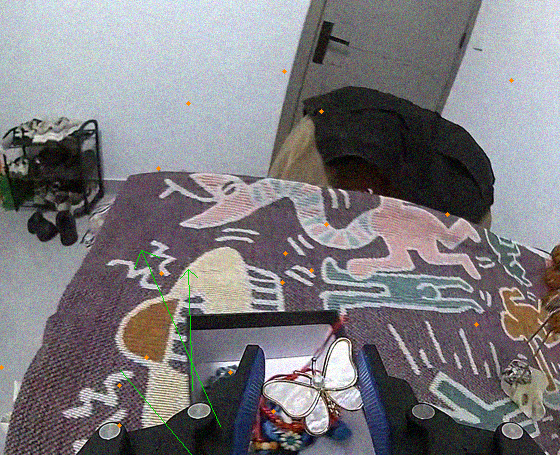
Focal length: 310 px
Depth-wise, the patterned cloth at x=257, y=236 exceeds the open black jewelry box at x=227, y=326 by 6.6in.
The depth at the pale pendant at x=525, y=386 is 8.5in.
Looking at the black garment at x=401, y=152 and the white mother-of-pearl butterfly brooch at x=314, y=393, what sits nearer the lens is the white mother-of-pearl butterfly brooch.
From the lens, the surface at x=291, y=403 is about 4.3in away.
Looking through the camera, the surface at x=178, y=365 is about 8.2in away.
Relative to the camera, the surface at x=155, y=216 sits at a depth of 13.8in.
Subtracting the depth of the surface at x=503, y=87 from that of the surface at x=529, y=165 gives -5.4in.
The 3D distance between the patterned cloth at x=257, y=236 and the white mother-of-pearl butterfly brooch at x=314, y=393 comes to 10.2in.
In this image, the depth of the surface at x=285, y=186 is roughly 16.4in.
